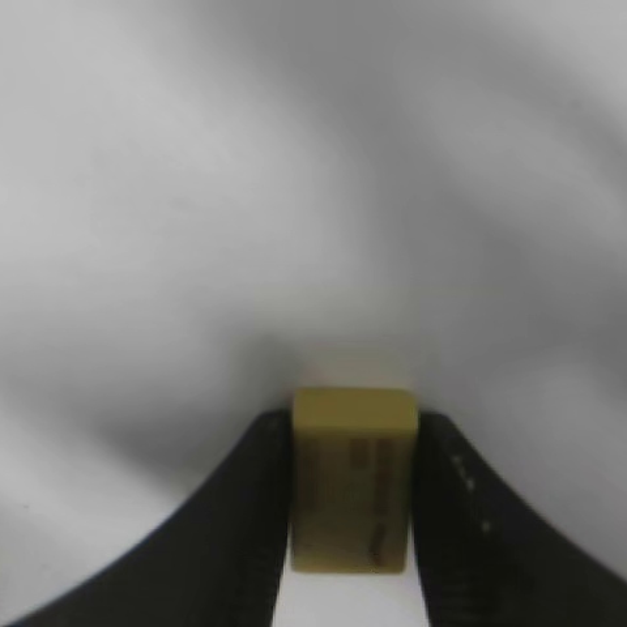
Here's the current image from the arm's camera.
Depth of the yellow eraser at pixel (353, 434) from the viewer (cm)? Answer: 11
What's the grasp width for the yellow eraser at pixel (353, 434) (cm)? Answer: 2
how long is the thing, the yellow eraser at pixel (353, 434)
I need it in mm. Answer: 33
